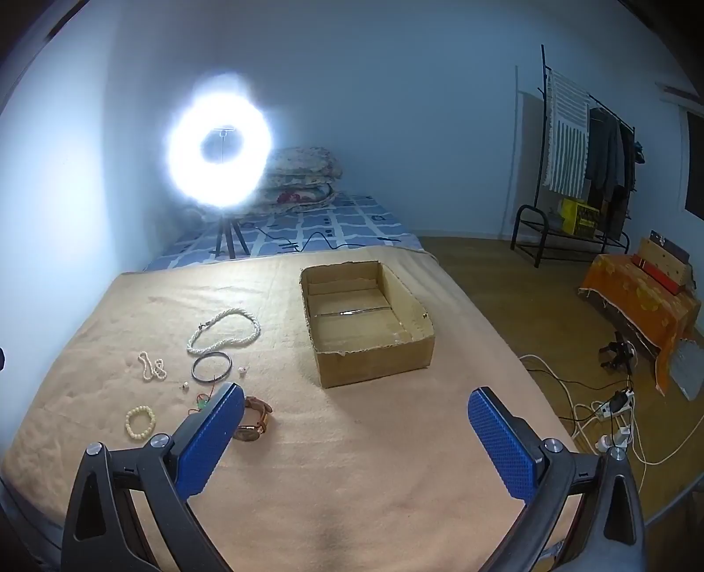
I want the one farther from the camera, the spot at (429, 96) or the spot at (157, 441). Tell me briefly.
The spot at (429, 96), I'd say.
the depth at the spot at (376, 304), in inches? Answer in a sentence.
It's roughly 20.6 inches from the lens.
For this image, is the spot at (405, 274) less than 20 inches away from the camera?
No.
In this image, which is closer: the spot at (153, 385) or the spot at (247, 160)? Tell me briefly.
The spot at (153, 385), I think.
